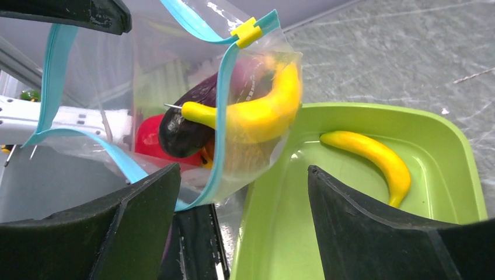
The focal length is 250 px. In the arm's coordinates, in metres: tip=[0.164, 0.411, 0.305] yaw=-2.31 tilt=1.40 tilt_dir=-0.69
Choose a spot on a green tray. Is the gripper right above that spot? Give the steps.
Green tray: at (277, 254)
Where the gripper would land: (295, 241)
Offset right in the image ≈ -0.029 m
Offset up in the image ≈ -0.017 m
Image right, in the arm's axes = (cos(yaw), sin(yaw)) = (cos(-2.31), sin(-2.31)) = (-0.674, -0.739)
Image up, in the arm's axes = (-sin(yaw), cos(yaw)) = (0.739, -0.674)
Move = offset right · image right + offset up · image up = -0.029 · (-0.674, -0.739) + (-0.017) · (0.739, -0.674) = (0.007, 0.033) m
Target = tip + move = (0.164, 0.411) + (0.007, 0.033) = (0.171, 0.444) m
Length of the move = √(0.007² + 0.033²) = 0.034 m
Lined up (within 0.02 m)? 0.034 ≥ 0.02, so no
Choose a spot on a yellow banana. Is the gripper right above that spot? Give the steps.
Yellow banana: at (353, 142)
Where the gripper would land: (295, 241)
Offset right in the image ≈ 0.108 m
Offset up in the image ≈ 0.142 m
Image right, in the arm's axes = (cos(yaw), sin(yaw)) = (cos(-2.31), sin(-2.31)) = (-0.674, -0.739)
Image up, in the arm's axes = (-sin(yaw), cos(yaw)) = (0.739, -0.674)
Move = offset right · image right + offset up · image up = 0.108 · (-0.674, -0.739) + 0.142 · (0.739, -0.674) = (0.032, -0.176) m
Target = tip + move = (0.164, 0.411) + (0.032, -0.176) = (0.196, 0.235) m
Length of the move = √(0.032² + (-0.176)²) = 0.179 m
Lined up (within 0.02 m)? 0.179 ≥ 0.02, so no
